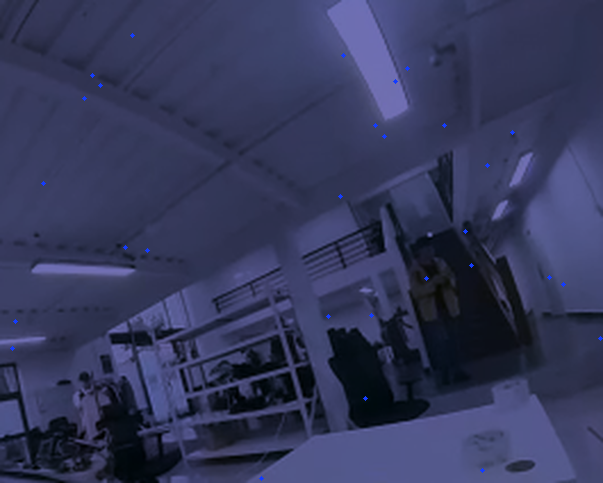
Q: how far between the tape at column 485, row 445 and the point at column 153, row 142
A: It comes to 2.47m.
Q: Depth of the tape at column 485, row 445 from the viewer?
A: The camera is 0.61m from the tape at column 485, row 445.
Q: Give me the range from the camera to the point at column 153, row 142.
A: 2.33m from the camera.
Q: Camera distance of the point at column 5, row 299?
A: It's 3.11m away.
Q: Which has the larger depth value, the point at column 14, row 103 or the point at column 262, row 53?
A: Probably the point at column 262, row 53.
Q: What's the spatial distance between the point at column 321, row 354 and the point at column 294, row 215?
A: Approximately 1.61m.
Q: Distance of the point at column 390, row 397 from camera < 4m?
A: yes
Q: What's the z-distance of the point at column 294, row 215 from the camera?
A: It's about 4.14m away.
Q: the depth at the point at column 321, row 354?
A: I'd estimate 3.72m.
